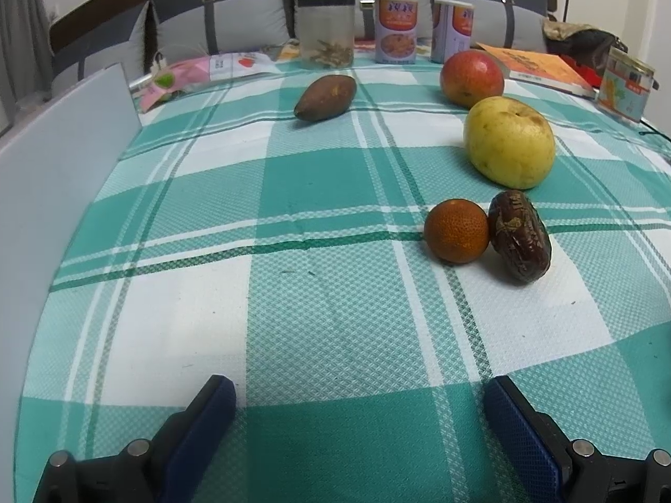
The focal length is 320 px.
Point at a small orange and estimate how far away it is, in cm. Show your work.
Pixel: (456, 231)
Opposite edges: (457, 198), (457, 265)
Size in the image = 265 - 198 = 67 px
Real size ≈ 3.0 cm
Distance = focal length * real size / size in the image = 320 * 3.0 / 67 = 14.3 cm
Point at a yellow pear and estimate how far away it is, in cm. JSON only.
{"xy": [510, 141], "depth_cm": 16.2}
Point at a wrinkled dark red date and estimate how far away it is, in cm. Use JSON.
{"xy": [520, 236], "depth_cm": 12.1}
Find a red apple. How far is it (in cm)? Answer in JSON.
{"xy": [472, 78], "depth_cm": 24.2}
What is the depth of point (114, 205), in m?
0.196
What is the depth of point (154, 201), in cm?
19.2
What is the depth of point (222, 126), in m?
0.264
